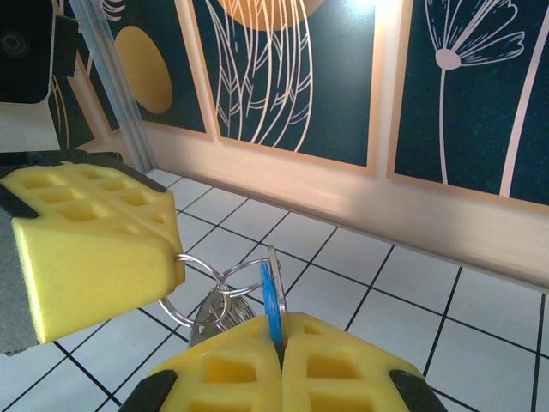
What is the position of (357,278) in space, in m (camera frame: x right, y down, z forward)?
(0.123, 0.102, 0.501)

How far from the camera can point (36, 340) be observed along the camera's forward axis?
0.09m

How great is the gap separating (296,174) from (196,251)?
0.23 metres

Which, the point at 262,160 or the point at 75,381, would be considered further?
the point at 262,160

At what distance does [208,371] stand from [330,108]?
0.49 m

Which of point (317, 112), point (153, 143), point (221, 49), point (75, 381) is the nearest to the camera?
point (75, 381)

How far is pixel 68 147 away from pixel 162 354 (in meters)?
0.53

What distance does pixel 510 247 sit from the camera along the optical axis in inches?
18.38

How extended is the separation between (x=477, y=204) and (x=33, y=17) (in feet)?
1.66

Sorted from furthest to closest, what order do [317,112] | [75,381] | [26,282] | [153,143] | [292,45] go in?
[153,143]
[317,112]
[292,45]
[75,381]
[26,282]

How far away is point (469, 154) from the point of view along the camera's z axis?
43.4 cm

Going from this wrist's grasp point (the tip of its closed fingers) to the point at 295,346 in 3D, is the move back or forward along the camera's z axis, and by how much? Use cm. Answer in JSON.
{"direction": "back", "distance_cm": 2.1}

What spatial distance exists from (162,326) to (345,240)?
0.31m

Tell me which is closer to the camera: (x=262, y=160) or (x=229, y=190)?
(x=262, y=160)

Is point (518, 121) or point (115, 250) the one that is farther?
point (518, 121)

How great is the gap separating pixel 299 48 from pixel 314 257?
316 millimetres

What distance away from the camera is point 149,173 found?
0.84m

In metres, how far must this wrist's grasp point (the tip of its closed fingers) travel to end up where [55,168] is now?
0.10

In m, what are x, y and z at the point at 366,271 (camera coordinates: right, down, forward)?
(0.139, 0.093, 0.510)

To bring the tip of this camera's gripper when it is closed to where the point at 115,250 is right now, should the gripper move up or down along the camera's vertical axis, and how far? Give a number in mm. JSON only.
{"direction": "up", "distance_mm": 24}

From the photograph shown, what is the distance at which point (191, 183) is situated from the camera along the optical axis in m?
0.77

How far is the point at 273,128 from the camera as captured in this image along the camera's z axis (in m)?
0.60

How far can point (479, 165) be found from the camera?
0.43m

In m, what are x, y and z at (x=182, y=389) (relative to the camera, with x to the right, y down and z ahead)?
(-0.016, 0.031, 0.058)

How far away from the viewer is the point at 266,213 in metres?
0.65

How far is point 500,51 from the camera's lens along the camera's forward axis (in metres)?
0.36

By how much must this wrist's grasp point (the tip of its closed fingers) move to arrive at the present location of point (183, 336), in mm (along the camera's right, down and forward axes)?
(-125, 136, 363)
